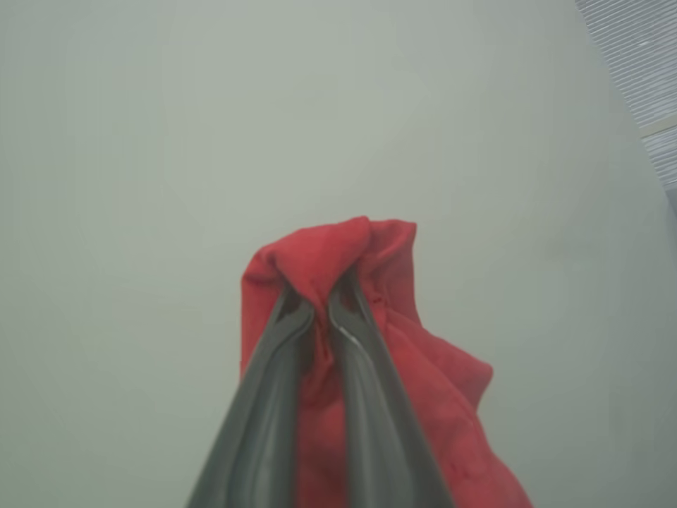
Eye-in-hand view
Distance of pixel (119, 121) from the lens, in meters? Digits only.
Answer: 0.499
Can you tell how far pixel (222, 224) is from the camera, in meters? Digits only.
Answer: 0.516
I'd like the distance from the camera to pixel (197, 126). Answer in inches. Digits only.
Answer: 20.7
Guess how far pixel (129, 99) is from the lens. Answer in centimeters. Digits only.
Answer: 50.8
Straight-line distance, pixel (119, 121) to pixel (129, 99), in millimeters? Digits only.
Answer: 40
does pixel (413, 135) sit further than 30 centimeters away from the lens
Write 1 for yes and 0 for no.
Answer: 1
